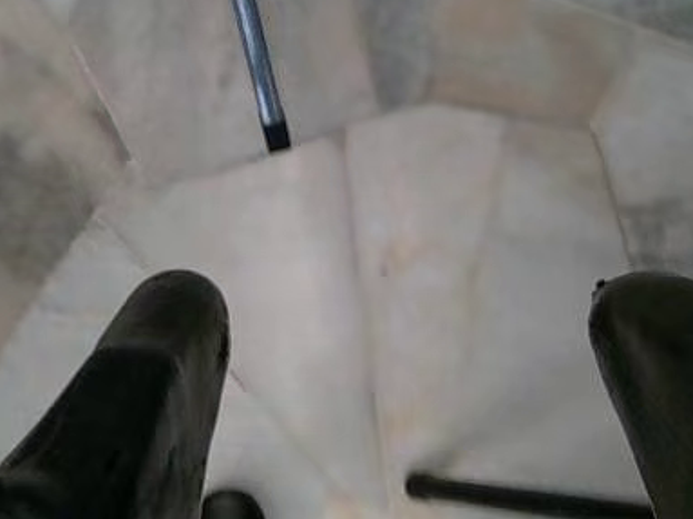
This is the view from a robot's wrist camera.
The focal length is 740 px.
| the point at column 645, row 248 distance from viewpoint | 69.6 centimetres |
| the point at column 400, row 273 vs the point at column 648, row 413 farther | The point at column 400, row 273 |
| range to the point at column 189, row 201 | 68.0 centimetres |
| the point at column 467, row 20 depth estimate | 71.8 centimetres |
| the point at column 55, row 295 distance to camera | 66.2 centimetres |
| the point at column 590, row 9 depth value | 72.7 centimetres |
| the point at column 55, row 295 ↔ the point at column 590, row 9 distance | 58.5 centimetres |
